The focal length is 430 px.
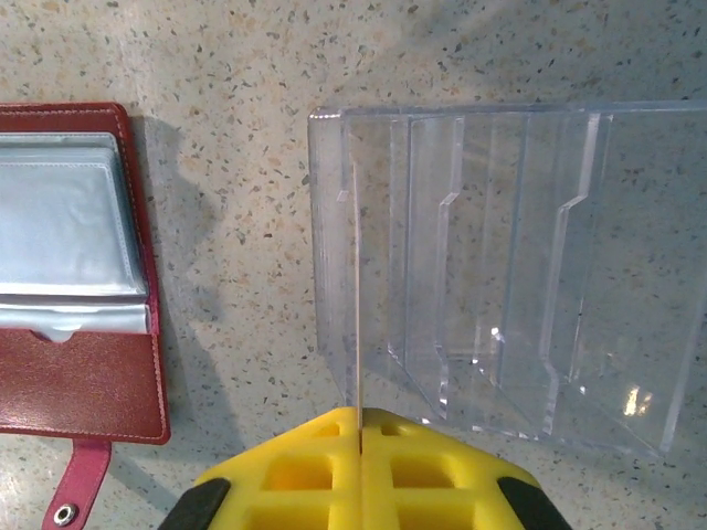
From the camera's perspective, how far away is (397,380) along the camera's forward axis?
20.2 cm

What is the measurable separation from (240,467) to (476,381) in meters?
0.153

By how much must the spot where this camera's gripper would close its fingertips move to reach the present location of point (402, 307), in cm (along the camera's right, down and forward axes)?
(1.9, -1.8, 9.6)

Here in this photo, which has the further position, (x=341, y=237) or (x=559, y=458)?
(x=559, y=458)

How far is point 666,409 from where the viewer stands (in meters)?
0.195

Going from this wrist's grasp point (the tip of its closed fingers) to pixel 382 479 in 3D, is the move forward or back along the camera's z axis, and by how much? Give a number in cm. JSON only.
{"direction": "back", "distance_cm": 3.1}

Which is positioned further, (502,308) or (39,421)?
(39,421)

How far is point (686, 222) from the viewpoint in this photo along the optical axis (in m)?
0.169

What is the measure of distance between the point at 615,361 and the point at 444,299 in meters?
0.082

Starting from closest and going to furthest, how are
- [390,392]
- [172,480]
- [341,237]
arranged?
1. [341,237]
2. [390,392]
3. [172,480]

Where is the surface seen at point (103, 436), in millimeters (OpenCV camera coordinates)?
(-126, 84, 214)

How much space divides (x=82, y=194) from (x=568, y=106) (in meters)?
0.192

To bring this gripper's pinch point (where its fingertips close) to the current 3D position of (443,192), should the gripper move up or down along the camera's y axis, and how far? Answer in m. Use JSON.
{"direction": "up", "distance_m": 0.065}

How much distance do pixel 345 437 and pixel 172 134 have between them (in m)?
0.150

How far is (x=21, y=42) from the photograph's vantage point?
0.169m

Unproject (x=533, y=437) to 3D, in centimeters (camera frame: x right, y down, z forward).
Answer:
(8.5, 8.1, 20.6)

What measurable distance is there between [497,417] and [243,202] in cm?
15.3

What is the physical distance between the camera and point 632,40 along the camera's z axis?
0.496ft

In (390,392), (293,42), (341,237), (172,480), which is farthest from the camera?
(172,480)

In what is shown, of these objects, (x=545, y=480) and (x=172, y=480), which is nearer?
(x=545, y=480)

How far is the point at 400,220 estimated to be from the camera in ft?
0.585

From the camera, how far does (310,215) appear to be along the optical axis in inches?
7.13

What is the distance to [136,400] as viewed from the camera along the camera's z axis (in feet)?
0.681

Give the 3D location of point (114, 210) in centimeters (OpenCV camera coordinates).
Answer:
(-9.7, -2.4, 17.3)

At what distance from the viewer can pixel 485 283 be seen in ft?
0.601

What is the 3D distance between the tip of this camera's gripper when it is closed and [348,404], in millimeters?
119

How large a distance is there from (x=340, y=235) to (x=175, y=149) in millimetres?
77
